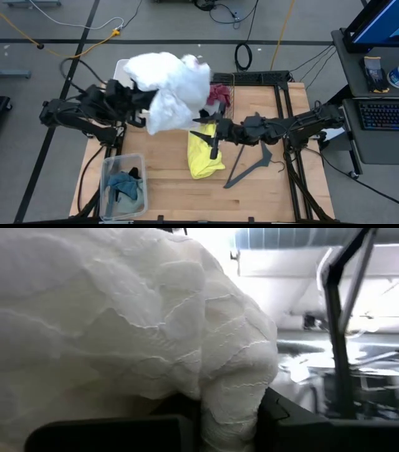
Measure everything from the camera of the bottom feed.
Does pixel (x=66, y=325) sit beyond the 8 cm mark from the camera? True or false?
False

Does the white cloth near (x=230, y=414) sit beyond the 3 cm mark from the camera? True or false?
True

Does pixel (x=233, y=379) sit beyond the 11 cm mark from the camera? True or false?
False

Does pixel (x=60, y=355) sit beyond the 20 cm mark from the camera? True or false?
False

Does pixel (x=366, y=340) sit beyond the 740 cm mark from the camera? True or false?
False

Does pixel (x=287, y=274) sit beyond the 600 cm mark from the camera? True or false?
False

